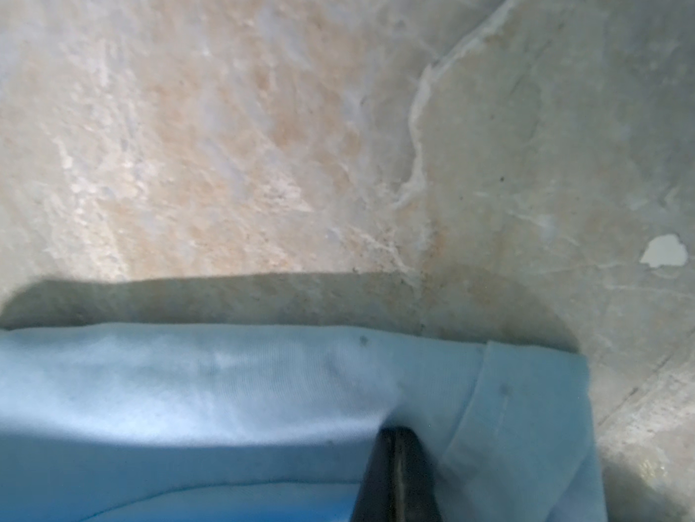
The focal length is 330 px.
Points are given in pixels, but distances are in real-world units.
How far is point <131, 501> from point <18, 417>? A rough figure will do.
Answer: 4 centimeters
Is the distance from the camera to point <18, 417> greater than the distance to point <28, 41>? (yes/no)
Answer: yes
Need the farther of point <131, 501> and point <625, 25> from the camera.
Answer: point <131, 501>
